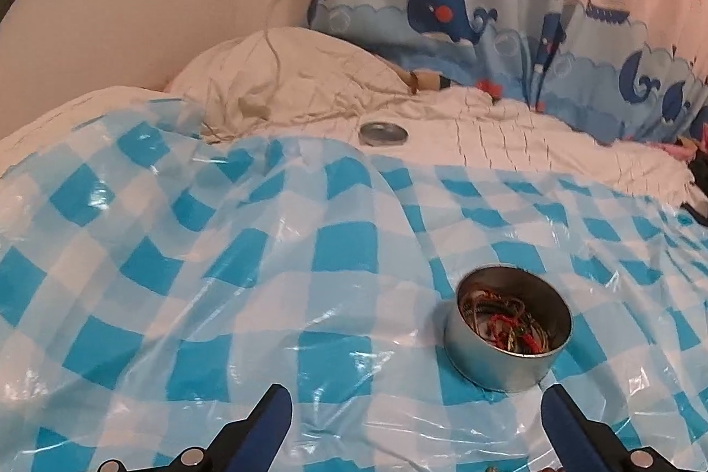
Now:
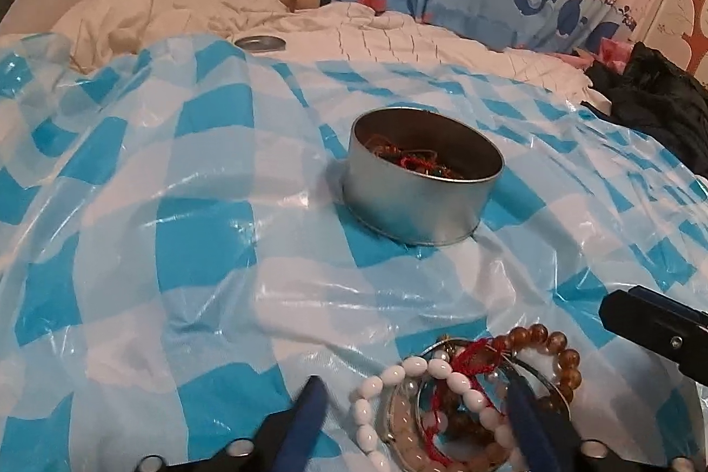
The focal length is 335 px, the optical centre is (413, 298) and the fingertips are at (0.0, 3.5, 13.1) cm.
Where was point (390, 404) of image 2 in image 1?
out of view
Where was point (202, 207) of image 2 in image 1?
[333, 340]
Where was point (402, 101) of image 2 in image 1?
[505, 240]
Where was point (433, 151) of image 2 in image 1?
[522, 302]
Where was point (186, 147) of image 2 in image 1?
[322, 282]
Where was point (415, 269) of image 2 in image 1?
[485, 413]
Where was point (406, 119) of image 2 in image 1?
[502, 276]
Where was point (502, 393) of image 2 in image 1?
out of view
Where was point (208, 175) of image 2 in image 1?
[339, 315]
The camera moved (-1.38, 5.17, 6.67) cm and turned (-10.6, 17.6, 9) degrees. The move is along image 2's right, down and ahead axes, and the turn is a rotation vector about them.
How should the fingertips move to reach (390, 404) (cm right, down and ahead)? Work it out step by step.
In image 1: out of view, so can't triangulate
Depth ≈ 12.5 cm
Right of the camera ≈ -0.9 cm
Down from the camera ≈ 4.1 cm
Offset = (right, down, depth) − fingertips = (-0.9, 4.1, 12.5) − (0.0, 3.5, 13.1) = (-0.9, 0.6, -0.6) cm
Between the fingers? yes
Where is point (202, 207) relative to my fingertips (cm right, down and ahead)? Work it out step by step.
In image 1: (333, 340)
Lens distortion: too large to triangulate
Depth ≈ 14.9 cm
Right of the camera ≈ -11.4 cm
Down from the camera ≈ -4.9 cm
Offset = (right, down, depth) − fingertips = (-11.4, -4.9, 14.9) − (0.0, 3.5, 13.1) = (-11.4, -8.4, 1.8) cm
Between the fingers? no
